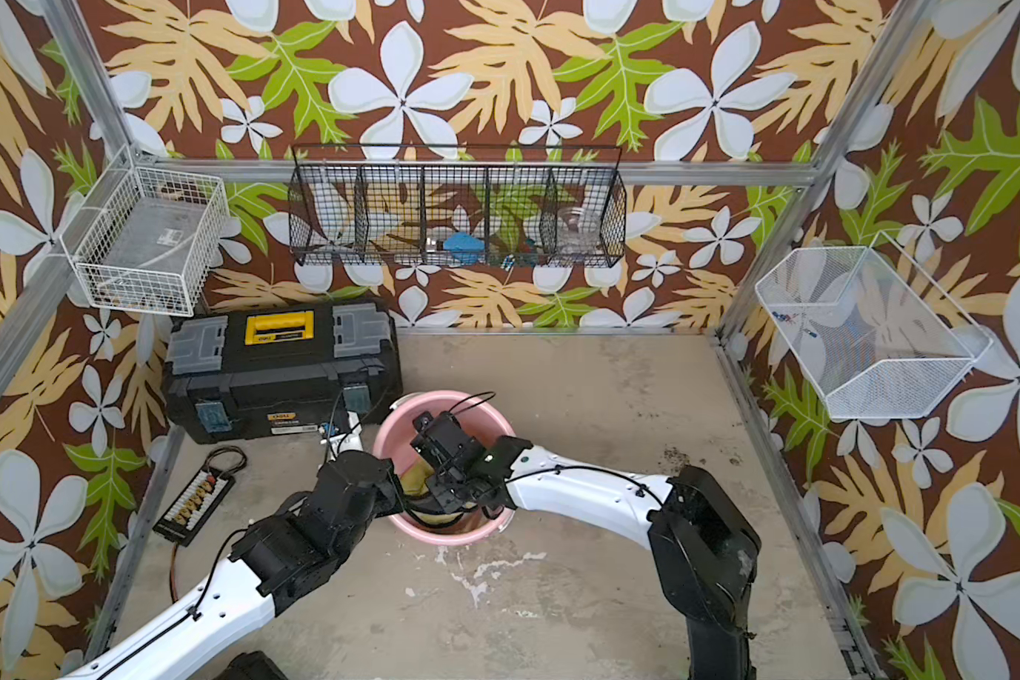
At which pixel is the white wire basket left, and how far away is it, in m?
(147, 239), 0.878 m
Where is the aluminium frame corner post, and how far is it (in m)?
(882, 67), 0.812 m
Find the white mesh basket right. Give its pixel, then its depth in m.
(877, 338), 0.829 m
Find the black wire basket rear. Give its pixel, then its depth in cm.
(377, 204), 99.2 cm
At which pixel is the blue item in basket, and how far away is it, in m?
(464, 247), 0.962 m
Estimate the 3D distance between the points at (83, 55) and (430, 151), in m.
0.533
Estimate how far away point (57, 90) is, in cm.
78.1
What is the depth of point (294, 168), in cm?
92.0
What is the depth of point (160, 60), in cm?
82.9
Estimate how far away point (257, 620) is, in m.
0.501
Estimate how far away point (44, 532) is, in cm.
74.9
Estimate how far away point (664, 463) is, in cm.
102.2
